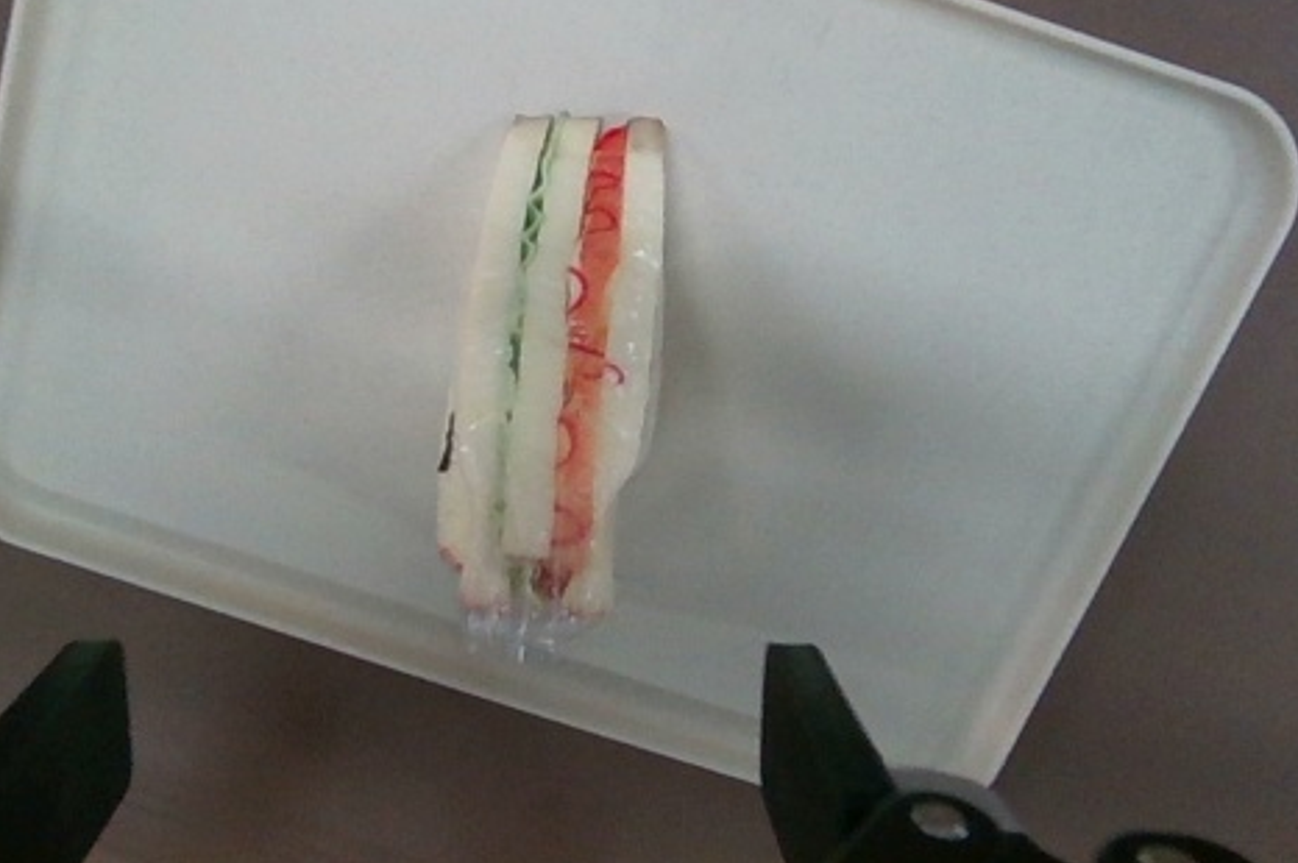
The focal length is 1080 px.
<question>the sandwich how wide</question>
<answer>5.3 centimetres</answer>
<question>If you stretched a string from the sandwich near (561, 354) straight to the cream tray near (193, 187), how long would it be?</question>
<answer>14.1 centimetres</answer>
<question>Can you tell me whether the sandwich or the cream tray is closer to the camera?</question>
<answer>the sandwich</answer>
